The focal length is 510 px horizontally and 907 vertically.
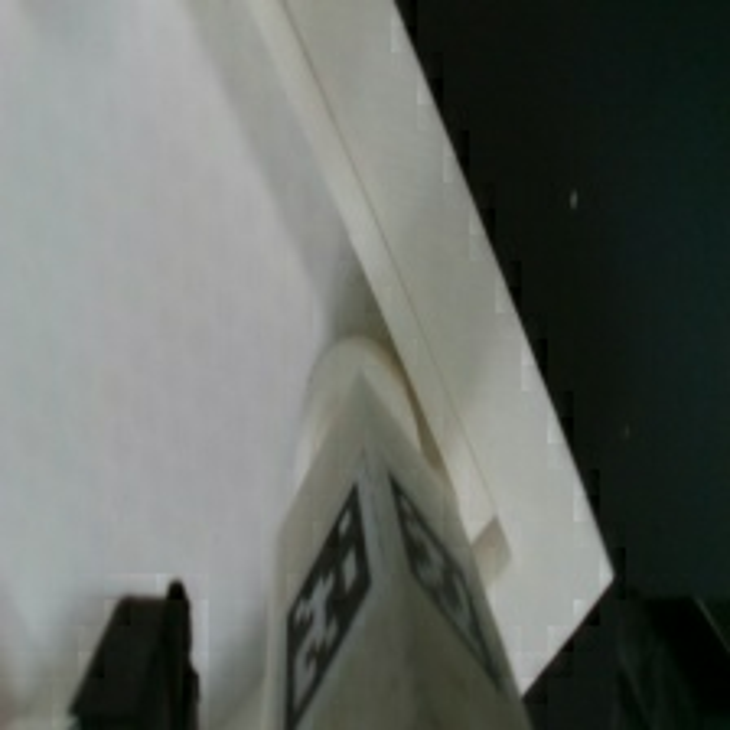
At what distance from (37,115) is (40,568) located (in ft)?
0.249

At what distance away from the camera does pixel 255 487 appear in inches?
6.21

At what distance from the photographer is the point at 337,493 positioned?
10.2cm

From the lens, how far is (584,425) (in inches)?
6.33

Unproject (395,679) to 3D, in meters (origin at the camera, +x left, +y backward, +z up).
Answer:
(-0.003, -0.065, -0.023)

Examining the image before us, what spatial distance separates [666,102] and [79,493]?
186 millimetres

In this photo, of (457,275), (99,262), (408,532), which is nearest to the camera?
(408,532)

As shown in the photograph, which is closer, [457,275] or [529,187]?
[457,275]

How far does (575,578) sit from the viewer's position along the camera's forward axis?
0.136 meters

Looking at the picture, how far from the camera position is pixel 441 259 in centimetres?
12.6

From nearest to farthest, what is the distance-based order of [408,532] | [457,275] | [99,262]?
[408,532] < [457,275] < [99,262]

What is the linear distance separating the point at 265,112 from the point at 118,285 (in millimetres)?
51

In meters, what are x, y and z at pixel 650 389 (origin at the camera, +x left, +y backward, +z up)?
(-0.087, -0.161, -0.005)

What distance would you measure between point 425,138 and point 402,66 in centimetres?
1.1

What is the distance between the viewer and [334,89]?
0.121 meters

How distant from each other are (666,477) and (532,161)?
0.236 feet

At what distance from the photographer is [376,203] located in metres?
0.124

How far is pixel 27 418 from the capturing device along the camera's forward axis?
15.3 centimetres

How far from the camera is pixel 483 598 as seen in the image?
0.327 ft

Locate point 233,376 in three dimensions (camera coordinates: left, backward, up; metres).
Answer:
(0.041, -0.154, -0.003)

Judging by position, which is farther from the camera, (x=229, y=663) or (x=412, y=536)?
(x=229, y=663)

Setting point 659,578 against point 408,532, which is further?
point 659,578

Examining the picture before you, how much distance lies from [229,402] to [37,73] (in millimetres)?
73
